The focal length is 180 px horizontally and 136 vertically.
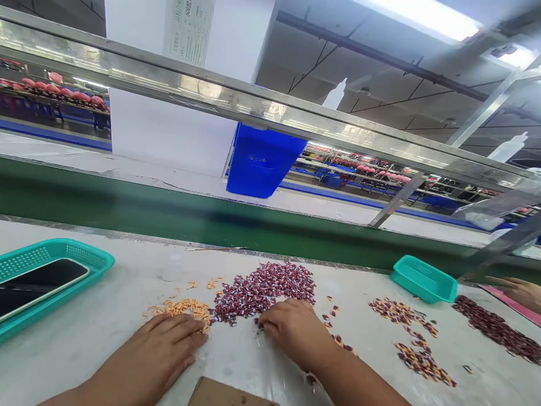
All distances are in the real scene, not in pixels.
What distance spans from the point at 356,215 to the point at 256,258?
3.155ft

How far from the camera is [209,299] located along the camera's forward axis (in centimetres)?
35.3

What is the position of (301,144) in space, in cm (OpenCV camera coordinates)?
(14.7, -38.2, 89.5)

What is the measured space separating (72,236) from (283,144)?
87.2cm

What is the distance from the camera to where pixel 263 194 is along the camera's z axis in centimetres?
103.0

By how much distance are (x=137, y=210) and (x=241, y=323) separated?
59.2cm

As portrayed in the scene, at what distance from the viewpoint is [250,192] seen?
1.004 metres

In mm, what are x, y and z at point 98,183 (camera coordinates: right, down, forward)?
(-716, -107, 681)

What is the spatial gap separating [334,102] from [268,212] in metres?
0.621

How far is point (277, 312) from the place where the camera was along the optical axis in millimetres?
307

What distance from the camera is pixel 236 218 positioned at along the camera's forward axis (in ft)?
2.383

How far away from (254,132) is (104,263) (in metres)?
0.808

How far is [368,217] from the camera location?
4.207 ft

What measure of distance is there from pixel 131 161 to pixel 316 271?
1.231m

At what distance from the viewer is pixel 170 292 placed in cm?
34.1

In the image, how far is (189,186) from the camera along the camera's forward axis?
2.871 feet

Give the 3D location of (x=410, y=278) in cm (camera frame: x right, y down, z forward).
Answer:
(44.2, 31.8, 61.2)

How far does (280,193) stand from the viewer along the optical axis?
128.9 cm
